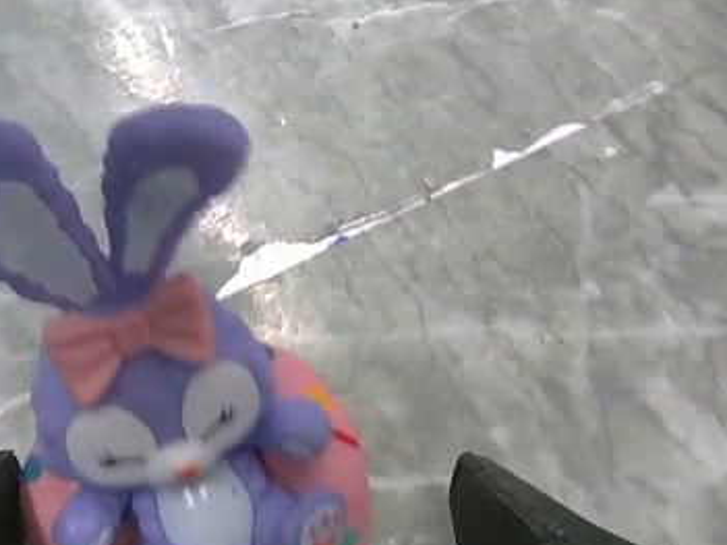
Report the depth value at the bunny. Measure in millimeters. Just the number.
112
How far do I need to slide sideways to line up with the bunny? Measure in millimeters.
left 9
